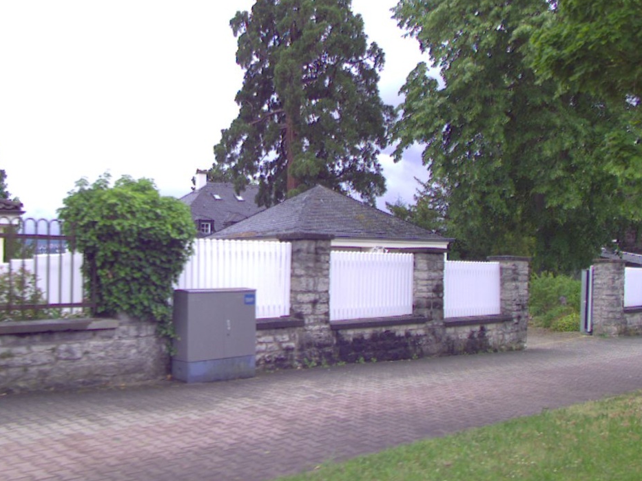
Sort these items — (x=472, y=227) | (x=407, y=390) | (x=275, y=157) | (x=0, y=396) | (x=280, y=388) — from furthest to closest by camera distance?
(x=275, y=157), (x=472, y=227), (x=407, y=390), (x=280, y=388), (x=0, y=396)

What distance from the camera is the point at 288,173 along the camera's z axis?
3787cm

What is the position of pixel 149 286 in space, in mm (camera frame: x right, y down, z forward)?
(-2010, 515, 7814)

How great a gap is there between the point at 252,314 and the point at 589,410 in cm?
389

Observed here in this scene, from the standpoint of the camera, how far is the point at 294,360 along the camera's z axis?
981cm

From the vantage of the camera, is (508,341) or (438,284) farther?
(508,341)

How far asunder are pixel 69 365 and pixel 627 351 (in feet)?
40.5

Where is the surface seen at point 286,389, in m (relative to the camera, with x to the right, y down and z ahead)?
(-0.41, 1.65, 7.81)

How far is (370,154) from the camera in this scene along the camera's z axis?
121 feet

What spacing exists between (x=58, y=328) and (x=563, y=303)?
69.6 feet

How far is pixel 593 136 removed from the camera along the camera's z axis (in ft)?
95.7

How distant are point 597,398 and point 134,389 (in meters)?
5.48

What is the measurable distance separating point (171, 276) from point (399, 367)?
4068 millimetres

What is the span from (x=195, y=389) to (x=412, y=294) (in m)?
6.02

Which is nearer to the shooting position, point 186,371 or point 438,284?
point 186,371

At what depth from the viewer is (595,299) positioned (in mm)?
19675

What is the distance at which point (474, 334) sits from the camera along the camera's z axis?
44.8 ft

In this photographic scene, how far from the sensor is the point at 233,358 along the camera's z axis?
8448 mm

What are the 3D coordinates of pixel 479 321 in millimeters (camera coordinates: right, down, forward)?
(2992, 1533, 13838)

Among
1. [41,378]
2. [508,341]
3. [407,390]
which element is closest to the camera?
[41,378]

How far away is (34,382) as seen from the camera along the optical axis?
677 cm

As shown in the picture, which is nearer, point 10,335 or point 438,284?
point 10,335

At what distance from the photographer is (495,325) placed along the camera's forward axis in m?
14.3
